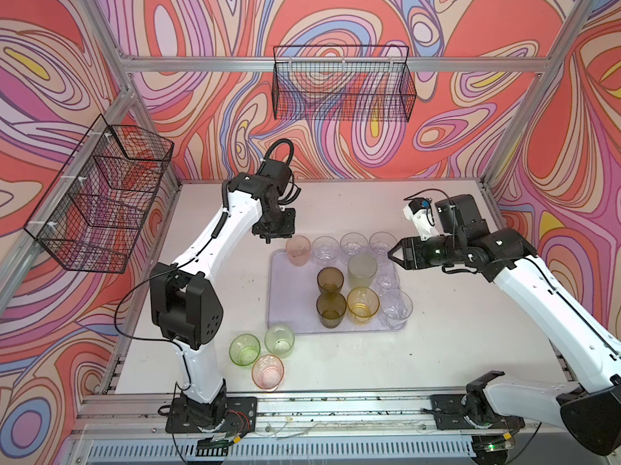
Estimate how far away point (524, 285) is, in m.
0.475
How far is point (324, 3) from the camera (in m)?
0.829
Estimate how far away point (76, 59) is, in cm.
76.8
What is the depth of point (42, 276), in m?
0.672
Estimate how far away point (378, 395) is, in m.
0.787
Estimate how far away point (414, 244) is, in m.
0.658
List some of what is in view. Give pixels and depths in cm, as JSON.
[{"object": "pink glass", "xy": [267, 372], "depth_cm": 81.0}, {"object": "green glass", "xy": [245, 349], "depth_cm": 83.8}, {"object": "pale green glass front", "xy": [363, 267], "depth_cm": 87.5}, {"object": "clear glass", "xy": [396, 307], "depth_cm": 91.5}, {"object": "small clear glass", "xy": [387, 281], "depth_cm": 93.1}, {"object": "clear glass", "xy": [353, 243], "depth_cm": 99.9}]
